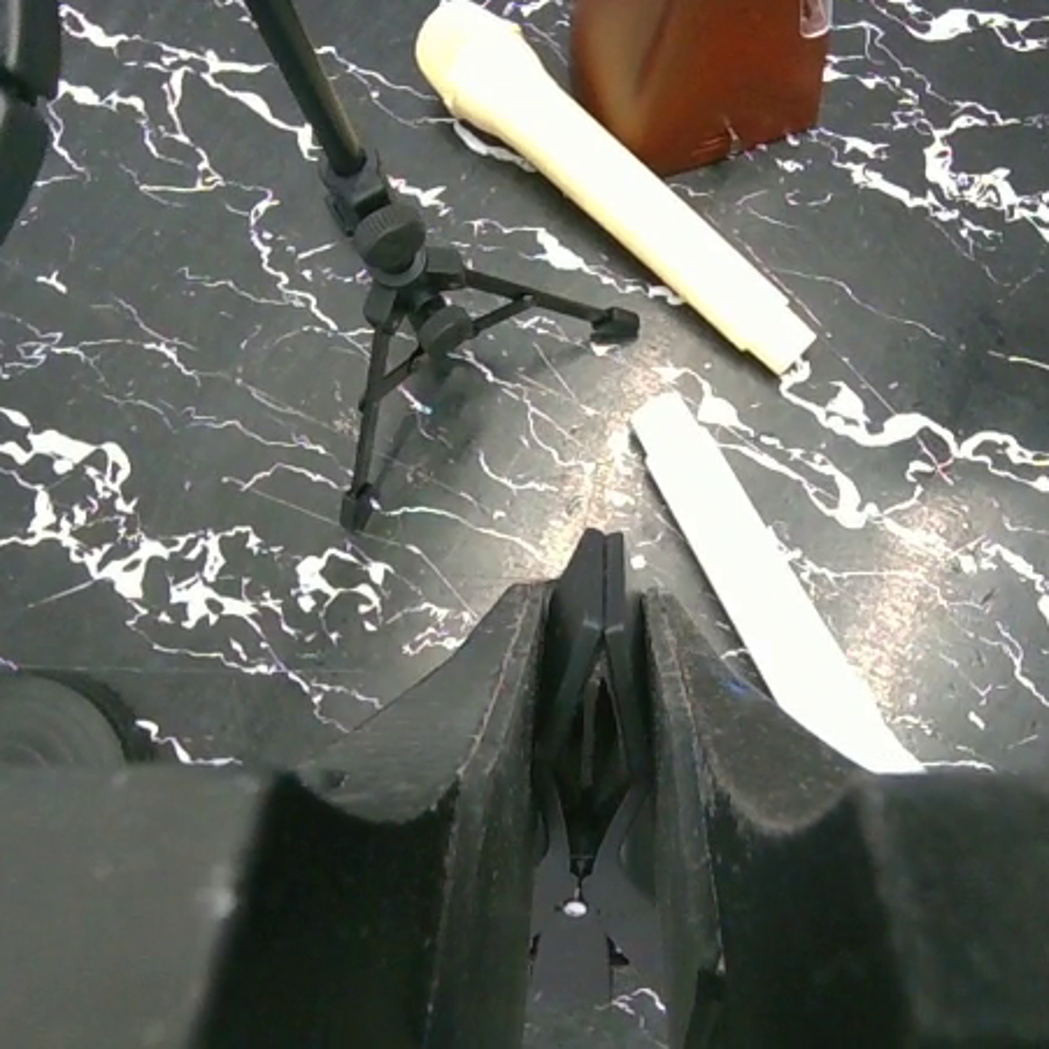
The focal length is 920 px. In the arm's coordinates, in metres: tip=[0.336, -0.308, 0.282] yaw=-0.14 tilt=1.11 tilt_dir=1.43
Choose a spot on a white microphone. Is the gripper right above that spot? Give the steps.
White microphone: pixel (475, 59)
Where the gripper would land: (594, 609)
Error right in the image ≈ -0.057 m
Error up in the image ≈ 0.274 m
Image right, in the arm's axes = (cos(yaw), sin(yaw)) = (cos(-0.14), sin(-0.14)) = (0.990, -0.140)
Image up, in the arm's axes = (-sin(yaw), cos(yaw)) = (0.140, 0.990)
Move = error right · image right + error up · image up = -0.057 · (0.990, -0.140) + 0.274 · (0.140, 0.990) = (-0.018, 0.279) m
Goal = tip + move = (0.336, -0.308) + (-0.018, 0.279) = (0.318, -0.029) m
Length of the move = √((-0.018)² + 0.279²) = 0.280 m
Lined up (within 0.02 m)? 0.280 ≥ 0.02, so no
